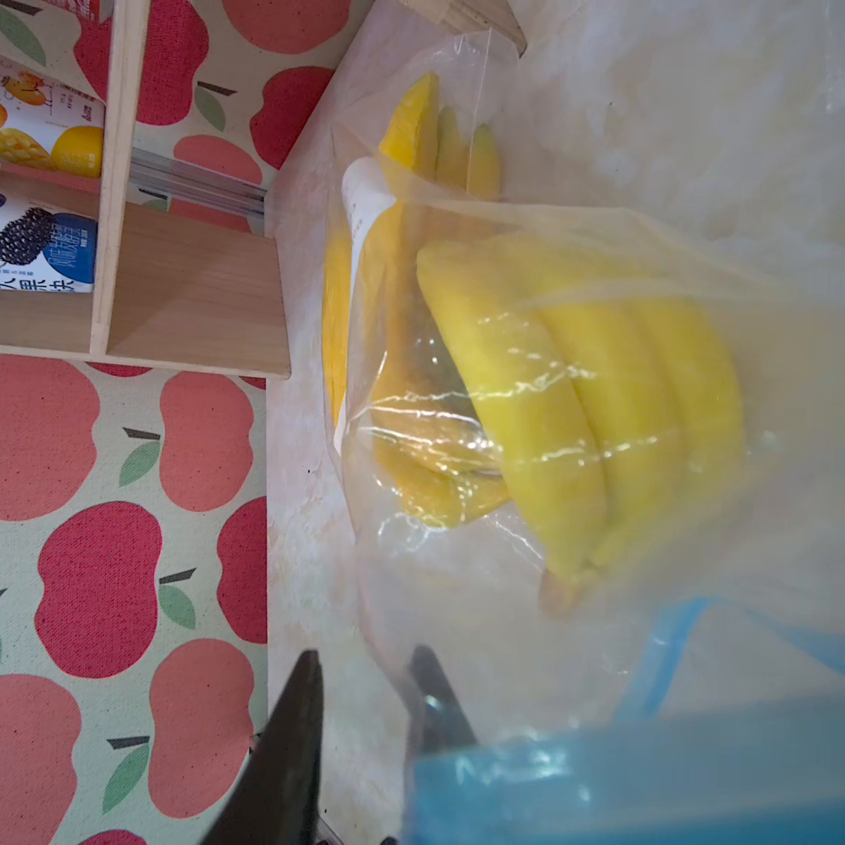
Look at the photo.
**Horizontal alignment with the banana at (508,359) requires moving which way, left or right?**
Right.

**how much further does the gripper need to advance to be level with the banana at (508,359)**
0.071 meters.

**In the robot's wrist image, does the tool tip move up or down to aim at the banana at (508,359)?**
Up.

